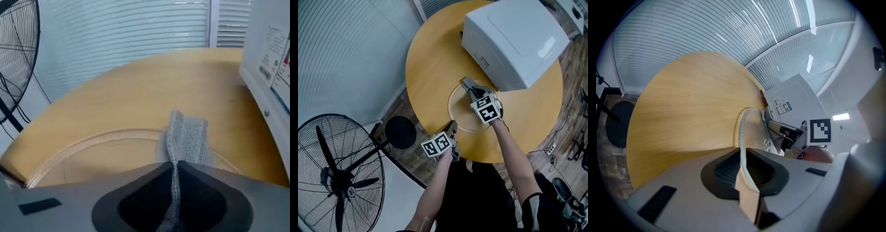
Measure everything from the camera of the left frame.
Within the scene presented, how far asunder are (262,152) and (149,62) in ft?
1.076

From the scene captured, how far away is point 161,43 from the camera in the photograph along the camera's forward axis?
504 mm

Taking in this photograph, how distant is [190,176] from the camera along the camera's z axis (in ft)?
0.269

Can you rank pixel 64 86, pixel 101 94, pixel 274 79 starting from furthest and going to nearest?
1. pixel 64 86
2. pixel 101 94
3. pixel 274 79

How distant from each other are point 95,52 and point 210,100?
2.013 feet

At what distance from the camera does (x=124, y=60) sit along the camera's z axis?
596 millimetres

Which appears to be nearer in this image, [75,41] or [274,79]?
[274,79]

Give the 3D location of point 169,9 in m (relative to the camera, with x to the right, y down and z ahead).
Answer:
(0.079, -0.415, 0.401)

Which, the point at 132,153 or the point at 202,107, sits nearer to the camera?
the point at 132,153

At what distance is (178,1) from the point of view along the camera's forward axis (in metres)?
0.370

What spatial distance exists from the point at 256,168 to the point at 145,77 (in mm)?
256

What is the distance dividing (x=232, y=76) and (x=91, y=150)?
0.923 ft

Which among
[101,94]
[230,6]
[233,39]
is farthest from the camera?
[233,39]

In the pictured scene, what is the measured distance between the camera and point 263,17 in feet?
0.289

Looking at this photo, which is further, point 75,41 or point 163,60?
point 75,41

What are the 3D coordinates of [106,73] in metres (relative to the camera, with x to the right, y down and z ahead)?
(-0.106, -0.112, 0.338)

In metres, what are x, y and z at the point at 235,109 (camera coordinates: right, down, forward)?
(0.130, -0.007, 0.157)

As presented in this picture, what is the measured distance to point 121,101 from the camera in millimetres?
230

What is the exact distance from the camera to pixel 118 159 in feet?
0.468

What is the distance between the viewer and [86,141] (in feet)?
0.559

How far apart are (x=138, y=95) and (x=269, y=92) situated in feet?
0.654

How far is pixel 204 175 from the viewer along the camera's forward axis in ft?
0.247

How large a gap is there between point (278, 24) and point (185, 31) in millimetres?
461
